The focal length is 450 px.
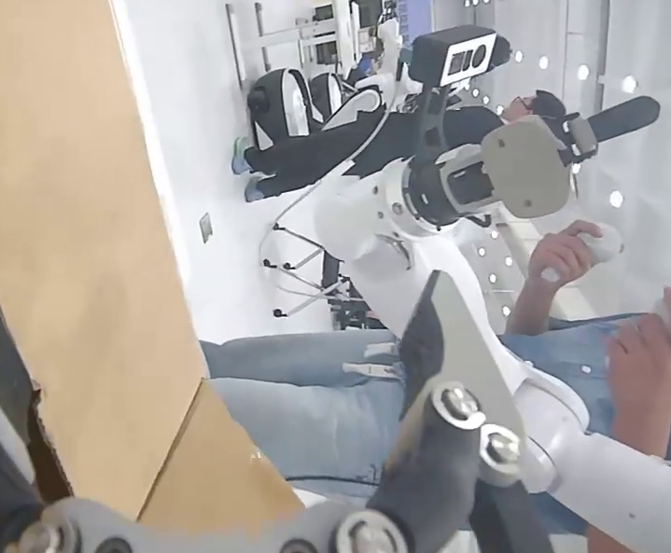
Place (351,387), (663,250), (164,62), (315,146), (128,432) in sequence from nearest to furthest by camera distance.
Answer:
(128,432)
(351,387)
(164,62)
(315,146)
(663,250)

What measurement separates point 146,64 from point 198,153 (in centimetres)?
54.4

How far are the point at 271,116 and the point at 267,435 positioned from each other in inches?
96.96

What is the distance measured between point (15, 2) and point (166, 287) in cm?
14.0

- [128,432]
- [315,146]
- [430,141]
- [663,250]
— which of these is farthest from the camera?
[663,250]

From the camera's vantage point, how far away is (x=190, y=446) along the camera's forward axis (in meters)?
0.233

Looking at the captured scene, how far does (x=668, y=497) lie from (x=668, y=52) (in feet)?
19.953

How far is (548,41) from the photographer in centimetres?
663.7

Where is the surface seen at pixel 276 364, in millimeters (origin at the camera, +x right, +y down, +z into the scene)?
(-123, 187, 963)

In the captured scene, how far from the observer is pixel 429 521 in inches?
2.92

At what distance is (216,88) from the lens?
93.37 inches

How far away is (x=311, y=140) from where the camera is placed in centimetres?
270.4

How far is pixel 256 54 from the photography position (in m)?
3.020

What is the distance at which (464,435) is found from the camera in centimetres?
8.6

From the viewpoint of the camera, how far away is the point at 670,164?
17.483 ft

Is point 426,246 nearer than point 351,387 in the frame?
Yes

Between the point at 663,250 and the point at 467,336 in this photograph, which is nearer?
the point at 467,336

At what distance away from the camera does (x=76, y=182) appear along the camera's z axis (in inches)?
5.83

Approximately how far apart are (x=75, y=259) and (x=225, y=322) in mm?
2323

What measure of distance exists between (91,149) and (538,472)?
1.797ft

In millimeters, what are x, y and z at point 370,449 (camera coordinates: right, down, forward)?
(56, 281, 777)

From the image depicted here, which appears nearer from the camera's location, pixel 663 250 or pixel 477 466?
pixel 477 466

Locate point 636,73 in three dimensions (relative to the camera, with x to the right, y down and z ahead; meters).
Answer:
(3.309, -2.247, 5.550)
